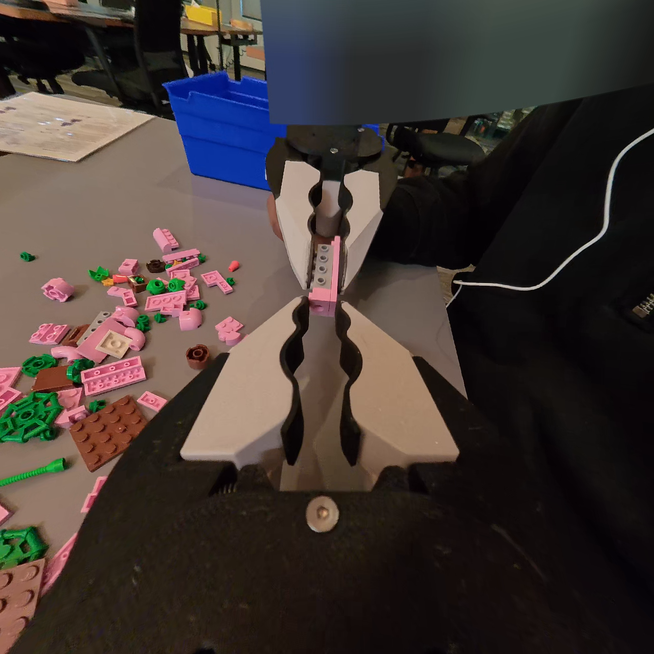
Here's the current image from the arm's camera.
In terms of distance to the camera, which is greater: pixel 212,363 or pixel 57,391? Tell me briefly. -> Of pixel 212,363 and pixel 57,391, the more distant from the viewpoint is pixel 57,391.
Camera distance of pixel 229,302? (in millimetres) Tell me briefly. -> From the viewpoint of this photo, pixel 229,302 is 251 mm away.
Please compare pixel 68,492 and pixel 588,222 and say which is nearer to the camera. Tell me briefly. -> From the camera's viewpoint, the closer of pixel 68,492 and pixel 588,222 is pixel 68,492.
